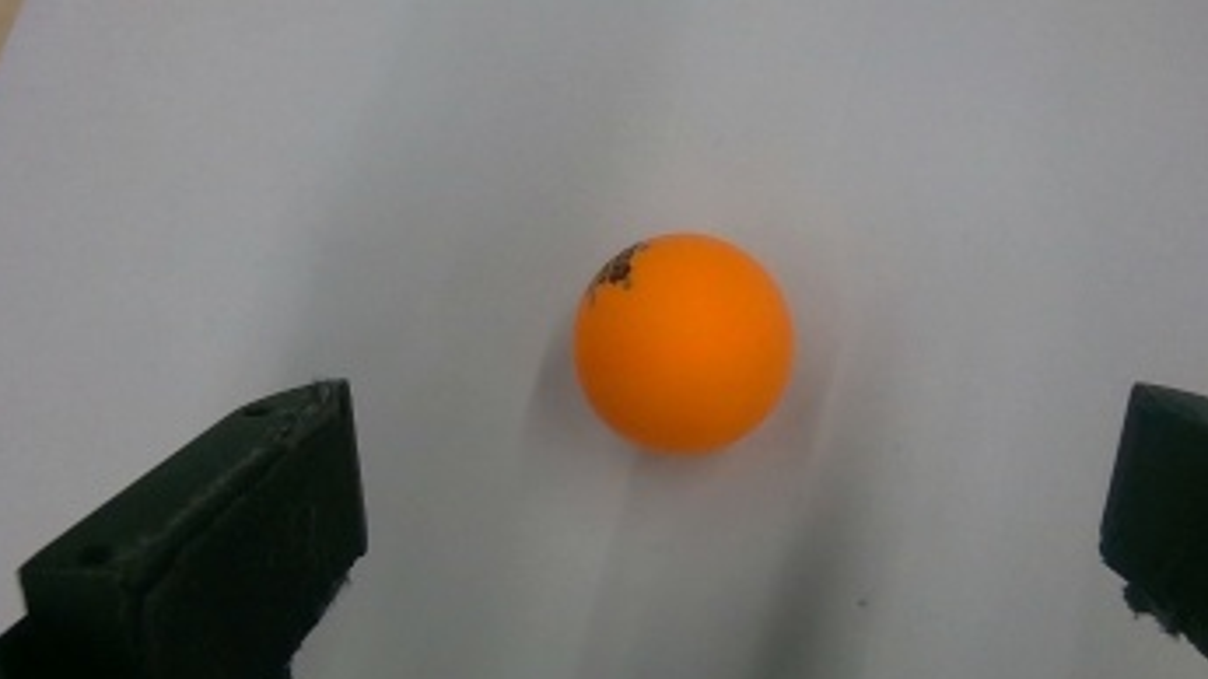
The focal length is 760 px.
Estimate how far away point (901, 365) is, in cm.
15.7
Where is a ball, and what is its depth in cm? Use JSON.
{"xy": [684, 348], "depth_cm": 12.5}
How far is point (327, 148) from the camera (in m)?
0.185
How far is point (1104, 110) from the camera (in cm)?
16.1
